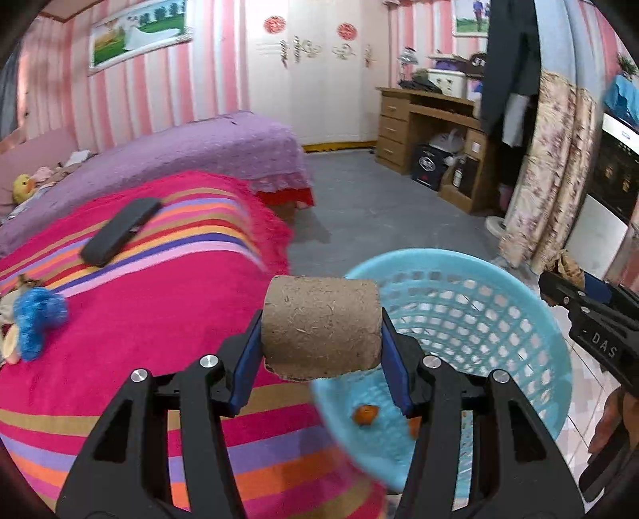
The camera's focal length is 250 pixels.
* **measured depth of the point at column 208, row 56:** 186.4 centimeters
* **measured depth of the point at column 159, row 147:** 97.4 centimeters
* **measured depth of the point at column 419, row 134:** 174.5 centimeters
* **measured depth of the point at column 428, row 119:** 166.8 centimeters
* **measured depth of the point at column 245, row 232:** 33.7 centimeters
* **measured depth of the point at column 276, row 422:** 12.5 centimeters
